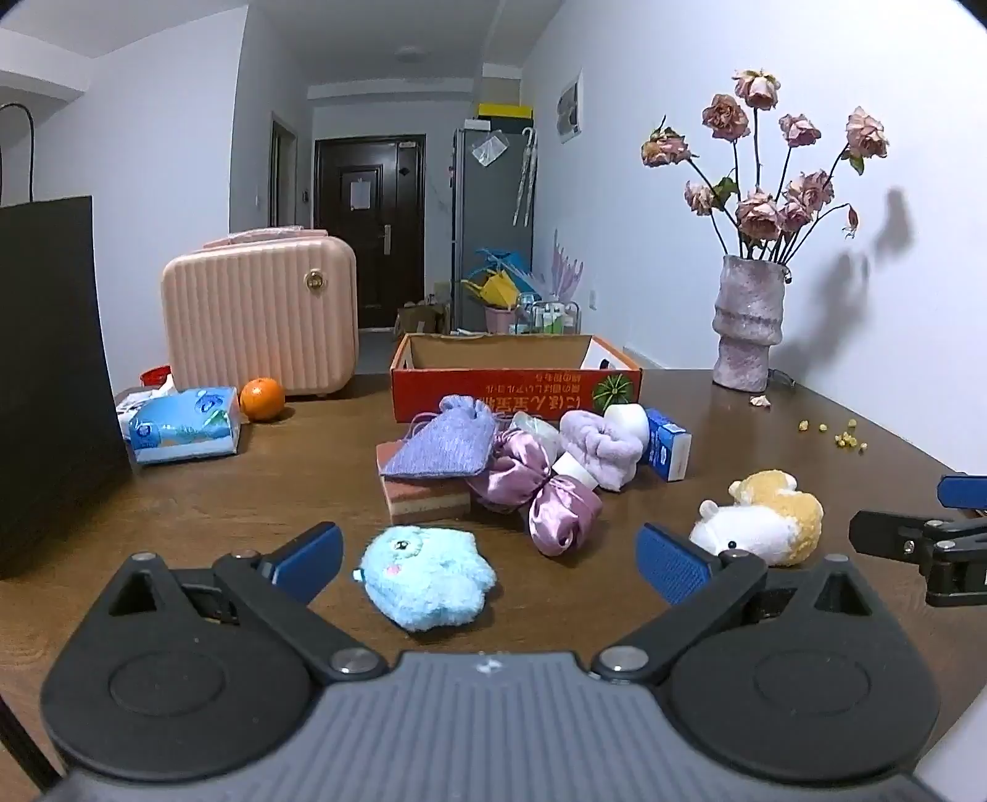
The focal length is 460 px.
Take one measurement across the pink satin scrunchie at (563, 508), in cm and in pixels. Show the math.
Physical span ≈ 9.9 cm
Opposite edges: (492, 457), (587, 536)
Span in pixels = sqrt((587 - 492)^2 + (536 - 457)^2) = 124 px
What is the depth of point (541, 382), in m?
0.579
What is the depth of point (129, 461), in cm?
43.7
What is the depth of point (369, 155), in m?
4.190
